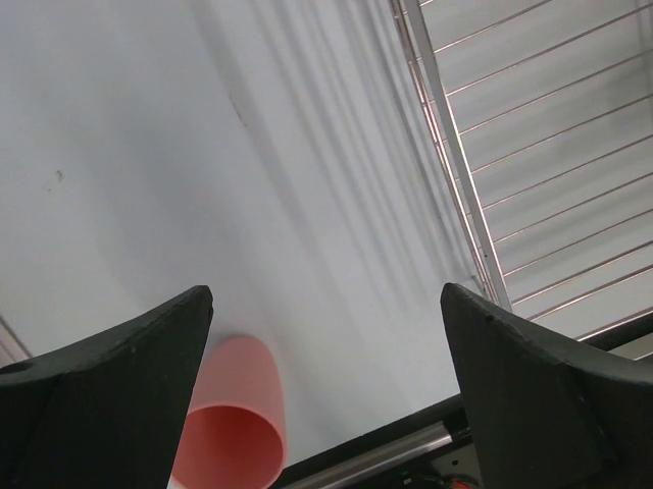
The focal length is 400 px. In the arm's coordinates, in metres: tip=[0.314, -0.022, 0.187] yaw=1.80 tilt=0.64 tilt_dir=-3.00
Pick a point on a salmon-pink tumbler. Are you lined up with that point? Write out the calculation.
Salmon-pink tumbler: at (232, 445)
Where the gripper would land if it went straight down: (312, 217)
Gap right in the picture: about -0.063 m
Gap up in the picture: about -0.156 m
Picture right, in the arm's axes = (cos(yaw), sin(yaw)) = (cos(1.80), sin(1.80)) = (-0.227, 0.974)
Picture up, in the arm's axes = (-sin(yaw), cos(yaw)) = (-0.974, -0.227)
Move = gap right * picture right + gap up * picture up = -0.063 * (-0.227, 0.974) + (-0.156) * (-0.974, -0.227) = (0.166, -0.026) m
Target = tip + move = (0.314, -0.022) + (0.166, -0.026) = (0.480, -0.048) m
Length of the move = sqrt(0.166^2 + (-0.026)^2) = 0.168 m
Lined up (within 0.02 m)? 0.168 >= 0.02, so no
